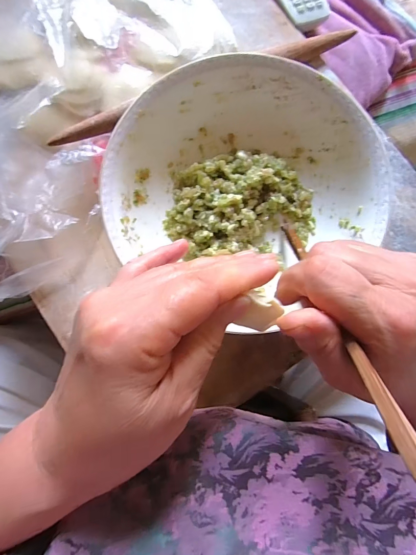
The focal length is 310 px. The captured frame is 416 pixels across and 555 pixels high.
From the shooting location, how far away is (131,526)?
0.17m

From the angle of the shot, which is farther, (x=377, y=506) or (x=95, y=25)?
(x=95, y=25)

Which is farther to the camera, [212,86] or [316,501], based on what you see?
[212,86]

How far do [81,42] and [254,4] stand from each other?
0.20 metres

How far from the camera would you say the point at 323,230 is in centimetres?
28.3

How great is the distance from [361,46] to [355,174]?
22.1 cm

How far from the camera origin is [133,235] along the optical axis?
9.90 inches

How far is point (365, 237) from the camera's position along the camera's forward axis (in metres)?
0.24

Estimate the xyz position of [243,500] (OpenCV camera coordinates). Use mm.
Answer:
(19, 123, 172)

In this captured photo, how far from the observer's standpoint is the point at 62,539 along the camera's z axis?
0.492 feet

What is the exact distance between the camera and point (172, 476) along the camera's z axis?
0.573 ft

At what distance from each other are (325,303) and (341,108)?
0.20m

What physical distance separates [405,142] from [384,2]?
0.17 metres

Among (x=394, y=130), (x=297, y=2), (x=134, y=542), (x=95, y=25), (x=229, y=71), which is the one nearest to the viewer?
(x=134, y=542)

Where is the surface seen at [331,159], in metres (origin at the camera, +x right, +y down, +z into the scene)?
(0.111, -0.106, 0.280)

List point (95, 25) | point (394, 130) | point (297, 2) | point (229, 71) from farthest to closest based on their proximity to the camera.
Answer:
point (394, 130) → point (297, 2) → point (95, 25) → point (229, 71)

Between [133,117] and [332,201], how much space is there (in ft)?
0.61

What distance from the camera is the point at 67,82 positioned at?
0.937 ft

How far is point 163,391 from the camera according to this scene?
0.418 ft

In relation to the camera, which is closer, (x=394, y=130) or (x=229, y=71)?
(x=229, y=71)

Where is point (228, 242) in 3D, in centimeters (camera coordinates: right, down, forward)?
(1.8, -3.1, 27.7)

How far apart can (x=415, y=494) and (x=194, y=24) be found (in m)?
0.41

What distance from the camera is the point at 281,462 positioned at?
0.565 ft
